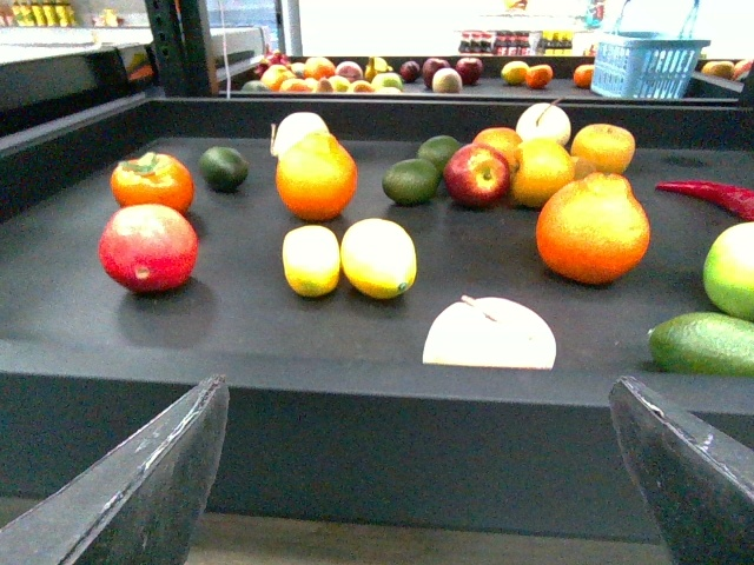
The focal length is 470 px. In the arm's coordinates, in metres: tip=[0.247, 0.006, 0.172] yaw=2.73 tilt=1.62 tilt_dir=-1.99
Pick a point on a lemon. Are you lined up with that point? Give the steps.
Lemon: at (378, 258)
Going straight down, the gripper lands: below the picture
Gap right in the picture ≈ -0.010 m
Gap up in the picture ≈ 0.285 m
Picture right, in the arm's axes = (cos(yaw), sin(yaw)) = (cos(2.73), sin(2.73)) = (-0.916, 0.400)
Picture up, in the arm's axes = (-sin(yaw), cos(yaw)) = (-0.400, -0.916)
Move = gap right × picture right + gap up × picture up = -0.010 × (-0.916, 0.400) + 0.285 × (-0.400, -0.916) = (-0.105, -0.265) m
Target = tip + move = (0.247, 0.006) + (-0.105, -0.265) = (0.142, -0.259) m
Length of the move = √((-0.105)² + (-0.265)²) = 0.285 m
Lined up (within 0.02 m)? 0.285 ≥ 0.02, so no
